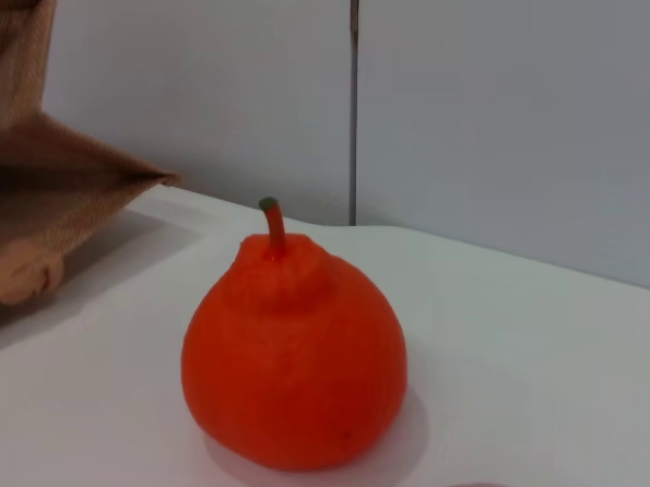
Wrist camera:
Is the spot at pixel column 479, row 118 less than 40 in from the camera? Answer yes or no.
yes
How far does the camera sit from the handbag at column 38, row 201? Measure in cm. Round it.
roughly 47 cm
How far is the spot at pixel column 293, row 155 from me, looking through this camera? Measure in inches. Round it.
roughly 20 in
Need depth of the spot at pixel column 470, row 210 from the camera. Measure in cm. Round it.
roughly 45 cm
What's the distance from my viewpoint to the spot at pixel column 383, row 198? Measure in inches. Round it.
roughly 19 in
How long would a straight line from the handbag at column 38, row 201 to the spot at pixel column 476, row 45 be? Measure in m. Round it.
roughly 0.31 m
